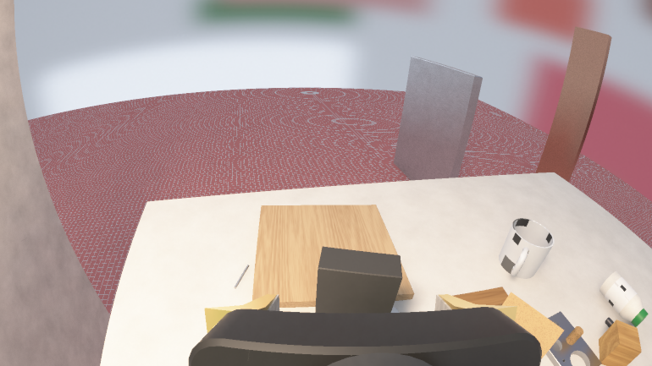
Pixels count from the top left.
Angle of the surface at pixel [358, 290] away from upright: 0 degrees
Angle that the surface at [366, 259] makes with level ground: 0 degrees
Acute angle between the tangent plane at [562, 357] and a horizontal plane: 1 degree
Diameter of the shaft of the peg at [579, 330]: 14 mm
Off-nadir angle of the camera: 61 degrees
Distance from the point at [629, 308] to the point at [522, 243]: 222 mm
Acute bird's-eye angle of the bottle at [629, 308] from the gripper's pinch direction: 77 degrees
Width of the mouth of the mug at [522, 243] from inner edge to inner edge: 69 mm
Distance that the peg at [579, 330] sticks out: 22 mm
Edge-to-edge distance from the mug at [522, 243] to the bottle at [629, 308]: 123 mm
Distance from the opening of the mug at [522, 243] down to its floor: 58 mm
